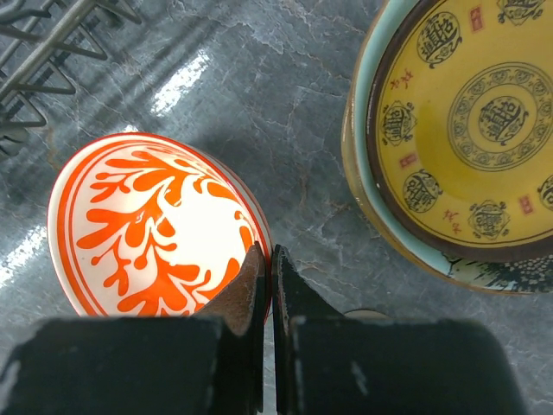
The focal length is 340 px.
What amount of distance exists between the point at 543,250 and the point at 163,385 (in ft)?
0.72

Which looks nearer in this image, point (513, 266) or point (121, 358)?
point (121, 358)

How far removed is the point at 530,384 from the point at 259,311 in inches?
10.99

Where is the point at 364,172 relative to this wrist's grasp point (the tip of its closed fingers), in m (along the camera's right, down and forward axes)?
(0.048, -0.039, 0.026)

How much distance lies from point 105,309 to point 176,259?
0.139ft

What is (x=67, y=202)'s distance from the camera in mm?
159

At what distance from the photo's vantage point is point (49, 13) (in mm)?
196

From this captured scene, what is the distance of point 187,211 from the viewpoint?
17.9 centimetres

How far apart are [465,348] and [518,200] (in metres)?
0.19

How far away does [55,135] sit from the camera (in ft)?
0.71

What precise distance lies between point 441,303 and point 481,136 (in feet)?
0.40

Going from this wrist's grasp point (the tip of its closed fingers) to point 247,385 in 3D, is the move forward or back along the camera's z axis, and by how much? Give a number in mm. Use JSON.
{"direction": "back", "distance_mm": 89}

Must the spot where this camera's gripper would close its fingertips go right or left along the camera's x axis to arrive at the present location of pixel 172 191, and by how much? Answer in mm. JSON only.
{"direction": "left", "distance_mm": 51}

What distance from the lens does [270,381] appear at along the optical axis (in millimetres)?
90

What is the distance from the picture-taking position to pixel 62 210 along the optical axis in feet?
0.52

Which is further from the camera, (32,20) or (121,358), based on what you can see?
(32,20)

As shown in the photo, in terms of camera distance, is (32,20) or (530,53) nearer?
(530,53)

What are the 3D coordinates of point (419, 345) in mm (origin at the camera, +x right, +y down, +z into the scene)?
(14, 13, 33)

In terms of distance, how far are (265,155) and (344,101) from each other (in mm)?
57

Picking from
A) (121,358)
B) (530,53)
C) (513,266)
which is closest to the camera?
(121,358)

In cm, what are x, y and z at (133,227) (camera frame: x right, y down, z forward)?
(-7.6, 1.1, 18.1)

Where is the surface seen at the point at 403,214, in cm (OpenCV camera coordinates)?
(7.0, 0.4, 18.2)

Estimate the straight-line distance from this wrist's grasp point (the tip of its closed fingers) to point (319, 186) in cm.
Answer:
8.2

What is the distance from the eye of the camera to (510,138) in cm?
17.7

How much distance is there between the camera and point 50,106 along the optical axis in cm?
21.2

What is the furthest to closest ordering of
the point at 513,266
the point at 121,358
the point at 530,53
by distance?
1. the point at 513,266
2. the point at 530,53
3. the point at 121,358

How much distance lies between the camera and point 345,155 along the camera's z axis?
0.18 meters
